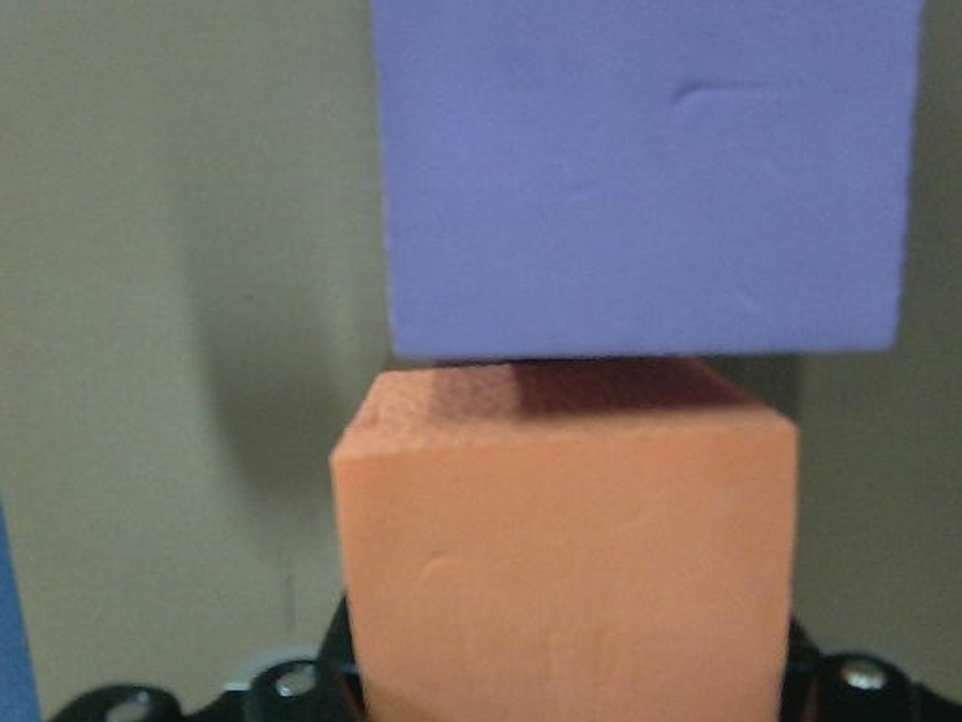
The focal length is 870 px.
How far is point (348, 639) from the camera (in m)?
0.12
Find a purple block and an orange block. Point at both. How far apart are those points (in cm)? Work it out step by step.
Purple block: pixel (648, 134), depth ≈ 9.6 cm
Orange block: pixel (570, 533), depth ≈ 10.9 cm
Difference across the image ≈ 4.7 cm
Depth difference = 10.9 - 9.6 = 1.3 cm
Straight-line distance = sqrt(difference across the image^2 + depth difference^2) = sqrt(4.7^2 + 1.3^2) = 4.9 cm
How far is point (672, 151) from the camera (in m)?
0.10
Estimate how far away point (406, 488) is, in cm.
10.8
